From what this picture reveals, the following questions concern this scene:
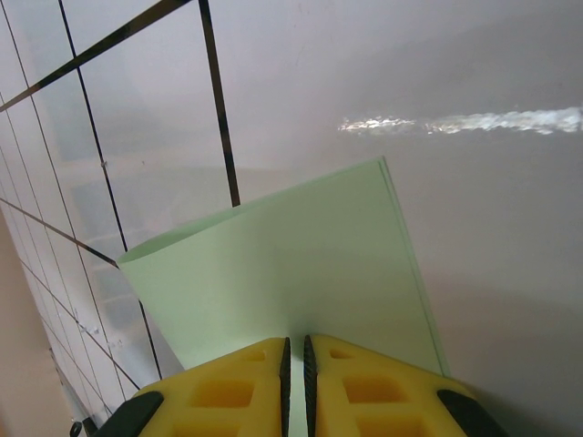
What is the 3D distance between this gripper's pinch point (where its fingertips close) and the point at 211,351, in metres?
0.041

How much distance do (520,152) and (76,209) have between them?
24.4cm

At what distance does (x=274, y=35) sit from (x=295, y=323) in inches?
2.64

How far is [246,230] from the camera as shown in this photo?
0.091 meters

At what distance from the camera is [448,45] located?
5.1 centimetres

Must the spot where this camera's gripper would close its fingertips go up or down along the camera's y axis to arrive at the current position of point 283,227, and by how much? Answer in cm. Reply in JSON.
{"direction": "up", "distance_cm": 3.3}

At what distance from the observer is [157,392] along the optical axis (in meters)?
0.063

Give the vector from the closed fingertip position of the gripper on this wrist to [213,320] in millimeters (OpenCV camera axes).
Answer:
(-26, -3, 20)

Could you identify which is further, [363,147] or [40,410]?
[40,410]

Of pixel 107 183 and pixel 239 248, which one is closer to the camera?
pixel 239 248

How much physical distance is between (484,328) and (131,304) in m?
0.187

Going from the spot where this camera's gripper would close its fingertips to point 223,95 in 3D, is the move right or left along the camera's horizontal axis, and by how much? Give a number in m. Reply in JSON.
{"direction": "left", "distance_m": 0.019}

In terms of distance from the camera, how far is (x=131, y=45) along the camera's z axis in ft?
0.377

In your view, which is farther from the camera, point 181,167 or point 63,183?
point 63,183

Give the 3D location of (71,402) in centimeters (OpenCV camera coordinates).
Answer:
(-39.1, 32.2, 63.4)

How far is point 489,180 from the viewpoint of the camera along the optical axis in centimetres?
5.3

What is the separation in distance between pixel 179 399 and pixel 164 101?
86 mm

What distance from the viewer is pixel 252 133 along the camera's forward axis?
3.39 inches

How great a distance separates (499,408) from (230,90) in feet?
0.283

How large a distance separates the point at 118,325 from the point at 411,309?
221mm

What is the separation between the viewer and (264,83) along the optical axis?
7.9cm

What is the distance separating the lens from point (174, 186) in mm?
122

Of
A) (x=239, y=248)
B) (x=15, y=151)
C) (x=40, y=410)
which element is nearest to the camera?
(x=239, y=248)

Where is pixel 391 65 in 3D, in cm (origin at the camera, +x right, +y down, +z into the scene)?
(1.6, -2.5, 5.8)

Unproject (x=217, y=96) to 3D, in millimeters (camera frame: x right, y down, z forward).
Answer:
(-19, -32, 92)

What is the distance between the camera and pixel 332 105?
0.068 meters

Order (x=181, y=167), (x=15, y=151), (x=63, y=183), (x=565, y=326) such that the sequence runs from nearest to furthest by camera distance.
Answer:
(x=565, y=326), (x=181, y=167), (x=63, y=183), (x=15, y=151)
